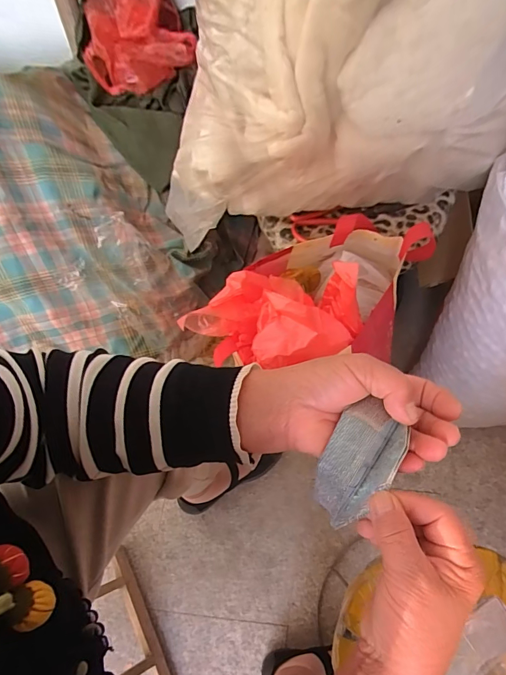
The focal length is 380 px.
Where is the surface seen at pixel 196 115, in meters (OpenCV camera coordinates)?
(-0.072, -0.295, 0.685)

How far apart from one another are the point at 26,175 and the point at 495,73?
2.474ft

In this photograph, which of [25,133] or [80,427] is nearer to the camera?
[80,427]

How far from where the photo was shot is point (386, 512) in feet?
0.696

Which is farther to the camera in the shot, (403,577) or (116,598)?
(116,598)

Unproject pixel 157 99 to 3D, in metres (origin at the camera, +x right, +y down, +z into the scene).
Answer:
(-0.165, -0.412, 0.911)

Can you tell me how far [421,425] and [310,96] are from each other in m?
0.345

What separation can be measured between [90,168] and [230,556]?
0.795 metres

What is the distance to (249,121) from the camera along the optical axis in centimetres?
50.9

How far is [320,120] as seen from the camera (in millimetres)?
460

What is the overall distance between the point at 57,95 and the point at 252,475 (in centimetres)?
81.4

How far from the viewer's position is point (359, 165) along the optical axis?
1.607 feet

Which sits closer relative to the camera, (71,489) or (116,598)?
(71,489)

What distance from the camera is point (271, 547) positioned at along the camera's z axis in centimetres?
70.6

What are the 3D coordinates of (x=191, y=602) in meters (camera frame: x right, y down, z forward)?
(-0.127, 0.542, 0.675)

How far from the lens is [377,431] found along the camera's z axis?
239 mm

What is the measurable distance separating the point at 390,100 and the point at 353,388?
0.309 meters

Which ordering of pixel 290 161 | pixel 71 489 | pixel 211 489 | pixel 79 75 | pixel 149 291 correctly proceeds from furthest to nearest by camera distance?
pixel 79 75 → pixel 149 291 → pixel 211 489 → pixel 290 161 → pixel 71 489

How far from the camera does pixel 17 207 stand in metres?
0.833

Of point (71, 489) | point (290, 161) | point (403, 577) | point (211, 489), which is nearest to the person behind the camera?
point (403, 577)

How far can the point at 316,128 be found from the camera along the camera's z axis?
46.7 centimetres

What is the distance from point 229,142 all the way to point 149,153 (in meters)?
0.393

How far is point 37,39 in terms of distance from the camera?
3.457 ft
